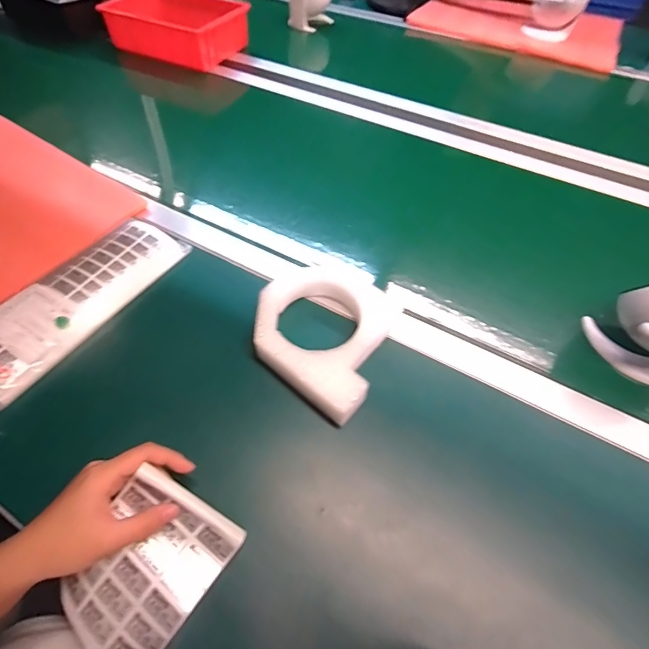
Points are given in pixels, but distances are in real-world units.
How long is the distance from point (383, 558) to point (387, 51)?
127.2 cm

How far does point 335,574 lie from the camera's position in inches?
13.38

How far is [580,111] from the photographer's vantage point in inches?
43.27

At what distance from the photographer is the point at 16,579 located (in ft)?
0.917

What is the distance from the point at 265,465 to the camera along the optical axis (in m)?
0.404

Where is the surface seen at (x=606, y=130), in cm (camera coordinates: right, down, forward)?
(77.5, -54.2, 108.0)

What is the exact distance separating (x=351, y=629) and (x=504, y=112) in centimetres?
136.8

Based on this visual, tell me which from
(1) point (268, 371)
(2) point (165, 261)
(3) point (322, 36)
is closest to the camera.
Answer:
(1) point (268, 371)

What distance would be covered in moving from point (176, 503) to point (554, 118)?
1.371 meters

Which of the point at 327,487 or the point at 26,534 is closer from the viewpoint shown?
the point at 26,534

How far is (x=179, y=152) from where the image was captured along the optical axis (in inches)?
50.45

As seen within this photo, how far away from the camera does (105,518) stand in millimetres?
302

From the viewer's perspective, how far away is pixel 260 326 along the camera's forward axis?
42.2cm

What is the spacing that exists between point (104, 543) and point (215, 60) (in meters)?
0.969

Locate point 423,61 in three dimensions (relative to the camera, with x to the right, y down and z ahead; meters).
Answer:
(0.293, -0.794, 1.134)

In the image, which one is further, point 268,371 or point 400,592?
point 268,371

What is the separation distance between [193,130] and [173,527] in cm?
122.5

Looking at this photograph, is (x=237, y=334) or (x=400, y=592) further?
(x=237, y=334)

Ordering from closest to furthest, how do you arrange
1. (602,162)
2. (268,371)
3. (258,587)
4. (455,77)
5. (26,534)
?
(26,534) < (258,587) < (268,371) < (602,162) < (455,77)

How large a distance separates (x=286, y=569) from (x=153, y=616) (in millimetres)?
110

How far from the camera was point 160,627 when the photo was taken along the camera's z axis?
11.78 inches

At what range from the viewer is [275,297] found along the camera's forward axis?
1.494 feet

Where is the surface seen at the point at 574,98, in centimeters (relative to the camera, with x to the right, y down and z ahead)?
(69.9, -63.9, 108.9)
